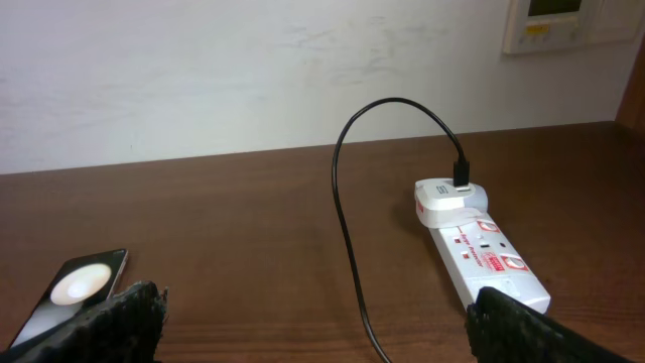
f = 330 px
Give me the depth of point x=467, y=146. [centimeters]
Around 56.7 centimeters.
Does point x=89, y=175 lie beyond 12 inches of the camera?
yes
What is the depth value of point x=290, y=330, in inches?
The camera is 11.1 inches from point x=290, y=330.
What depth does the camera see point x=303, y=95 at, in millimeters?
Around 579 millimeters.
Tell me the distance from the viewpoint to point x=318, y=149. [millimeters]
About 609 millimeters from the camera.
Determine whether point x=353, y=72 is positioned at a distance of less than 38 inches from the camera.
yes
